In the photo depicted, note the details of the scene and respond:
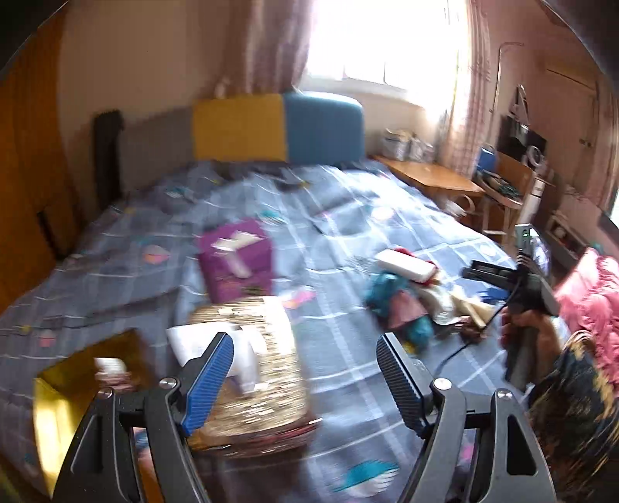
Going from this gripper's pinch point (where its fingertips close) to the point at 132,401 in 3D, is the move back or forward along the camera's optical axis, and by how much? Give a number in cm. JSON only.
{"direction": "back", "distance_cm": 7.1}

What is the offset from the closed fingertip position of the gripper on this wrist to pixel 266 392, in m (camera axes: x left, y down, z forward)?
(0.033, 0.074, 0.059)

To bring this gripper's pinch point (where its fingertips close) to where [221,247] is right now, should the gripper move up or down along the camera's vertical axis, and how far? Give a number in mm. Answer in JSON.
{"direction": "up", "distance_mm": 64}

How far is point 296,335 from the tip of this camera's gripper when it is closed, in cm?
23.6

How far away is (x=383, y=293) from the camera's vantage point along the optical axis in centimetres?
38.4

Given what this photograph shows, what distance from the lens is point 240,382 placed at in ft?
0.613

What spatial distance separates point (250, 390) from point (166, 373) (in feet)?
0.622

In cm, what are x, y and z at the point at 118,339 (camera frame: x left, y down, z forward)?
(28.5, 10.7, 27.3)

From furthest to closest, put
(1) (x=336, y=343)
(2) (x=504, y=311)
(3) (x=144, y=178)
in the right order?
(3) (x=144, y=178), (1) (x=336, y=343), (2) (x=504, y=311)

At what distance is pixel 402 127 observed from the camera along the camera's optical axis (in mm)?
1222

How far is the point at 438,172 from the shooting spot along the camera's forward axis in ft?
3.693

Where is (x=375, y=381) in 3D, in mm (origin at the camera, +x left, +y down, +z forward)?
(-101, 158, 300)

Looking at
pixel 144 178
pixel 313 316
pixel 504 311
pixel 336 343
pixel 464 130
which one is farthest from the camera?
pixel 464 130

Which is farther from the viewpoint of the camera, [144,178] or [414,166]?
[414,166]

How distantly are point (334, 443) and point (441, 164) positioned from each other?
1689 mm

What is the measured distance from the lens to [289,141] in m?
0.877

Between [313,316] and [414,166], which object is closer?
[313,316]

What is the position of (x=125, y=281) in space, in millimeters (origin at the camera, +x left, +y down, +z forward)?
(400, 24, 424)

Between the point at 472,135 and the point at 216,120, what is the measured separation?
1513mm

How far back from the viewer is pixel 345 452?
0.222 metres

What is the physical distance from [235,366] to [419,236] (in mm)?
562

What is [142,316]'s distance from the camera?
36.0cm

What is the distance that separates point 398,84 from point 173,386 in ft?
5.640

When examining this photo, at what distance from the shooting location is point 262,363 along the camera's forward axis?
0.694ft

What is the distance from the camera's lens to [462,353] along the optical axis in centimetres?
32.7

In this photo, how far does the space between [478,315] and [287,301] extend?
14.14 inches

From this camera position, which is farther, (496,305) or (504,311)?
(496,305)
